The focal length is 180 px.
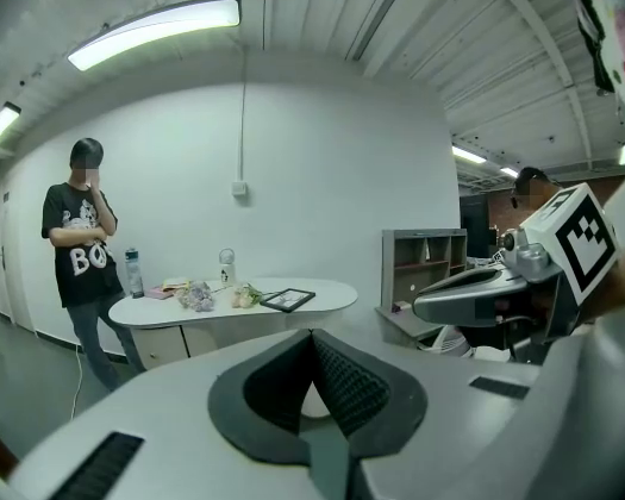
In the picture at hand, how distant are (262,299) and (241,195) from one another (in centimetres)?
67.1

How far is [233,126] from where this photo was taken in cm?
97.3

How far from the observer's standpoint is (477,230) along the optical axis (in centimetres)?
149.6

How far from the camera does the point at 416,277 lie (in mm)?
1306

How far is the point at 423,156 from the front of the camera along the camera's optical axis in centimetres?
125.8

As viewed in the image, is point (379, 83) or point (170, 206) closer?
point (170, 206)

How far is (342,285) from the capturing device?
0.91 metres

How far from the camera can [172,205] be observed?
0.96 m

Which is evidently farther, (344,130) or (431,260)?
(431,260)

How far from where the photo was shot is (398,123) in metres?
1.19

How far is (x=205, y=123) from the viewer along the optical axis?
0.93 metres

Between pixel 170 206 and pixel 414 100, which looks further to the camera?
pixel 414 100

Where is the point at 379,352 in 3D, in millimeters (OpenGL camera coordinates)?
(32, -50, -78)

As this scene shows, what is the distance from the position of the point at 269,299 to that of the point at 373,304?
2.889 feet

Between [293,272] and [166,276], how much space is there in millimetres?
867

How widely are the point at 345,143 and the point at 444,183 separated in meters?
0.98

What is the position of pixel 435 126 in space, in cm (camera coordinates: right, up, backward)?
(113.5, 112.5, -125.5)

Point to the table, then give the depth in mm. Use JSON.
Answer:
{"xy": [333, 289], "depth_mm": 842}
